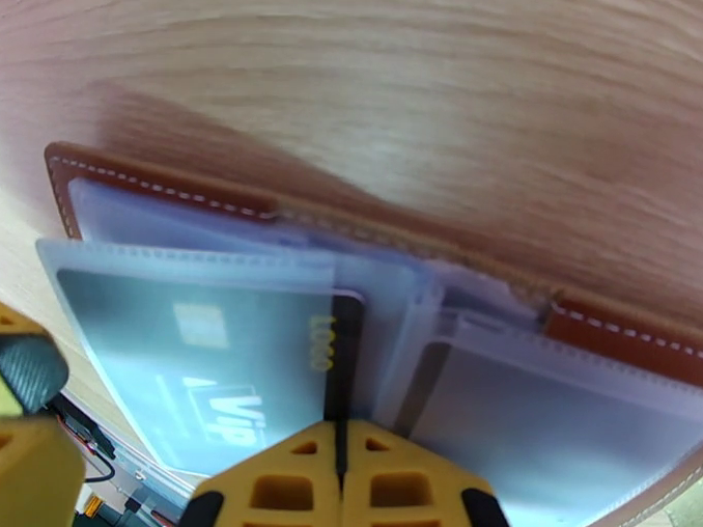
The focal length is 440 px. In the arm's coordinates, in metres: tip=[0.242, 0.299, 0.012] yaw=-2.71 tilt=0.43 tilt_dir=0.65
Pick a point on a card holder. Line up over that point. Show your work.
Card holder: pixel (557, 313)
Going straight down, the gripper lands at: (357, 416)
Offset right in the picture ≈ 0.031 m
Offset up in the picture ≈ 0.048 m
Picture right, in the arm's axes = (cos(yaw), sin(yaw)) = (cos(-2.71), sin(-2.71)) = (-0.908, -0.418)
Picture up, in the arm's axes = (-sin(yaw), cos(yaw)) = (0.418, -0.908)
Move = offset right × picture right + offset up × picture up = 0.031 × (-0.908, -0.418) + 0.048 × (0.418, -0.908) = (-0.008, -0.057) m
Target = tip + move = (0.242, 0.299) + (-0.008, -0.057) = (0.234, 0.242) m
Length of the move = √((-0.008)² + (-0.057)²) = 0.058 m
Already lined up (within 0.02 m)? 0.058 ≥ 0.02, so no
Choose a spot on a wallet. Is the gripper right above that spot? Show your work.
Wallet: pixel (591, 407)
Going straight down, the gripper lands at: (357, 416)
Offset right in the picture ≈ 0.045 m
Offset up in the picture ≈ 0.030 m
Picture right, in the arm's axes = (cos(yaw), sin(yaw)) = (cos(-2.71), sin(-2.71)) = (-0.908, -0.418)
Picture up, in the arm's axes = (-sin(yaw), cos(yaw)) = (0.418, -0.908)
Move = offset right × picture right + offset up × picture up = 0.045 × (-0.908, -0.418) + 0.030 × (0.418, -0.908) = (-0.028, -0.046) m
Target = tip + move = (0.242, 0.299) + (-0.028, -0.046) = (0.214, 0.253) m
Length of the move = √((-0.028)² + (-0.046)²) = 0.054 m
Lined up (within 0.02 m)? 0.054 ≥ 0.02, so no
